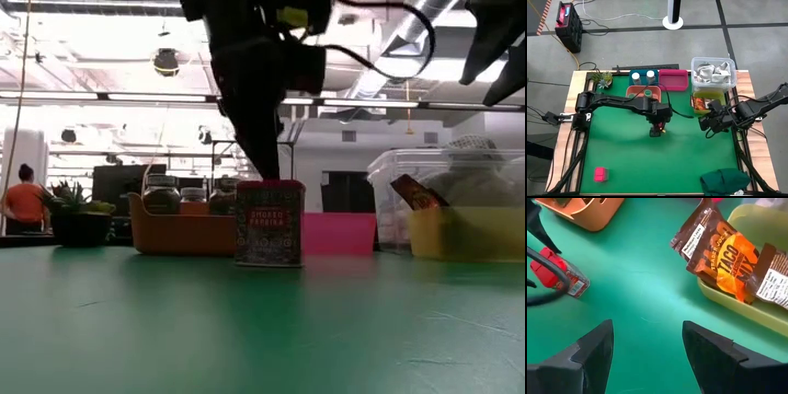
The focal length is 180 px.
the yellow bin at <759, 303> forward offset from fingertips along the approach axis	130 mm
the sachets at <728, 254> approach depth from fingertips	131 mm
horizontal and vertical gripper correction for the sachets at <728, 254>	110 mm to the right, 29 mm up
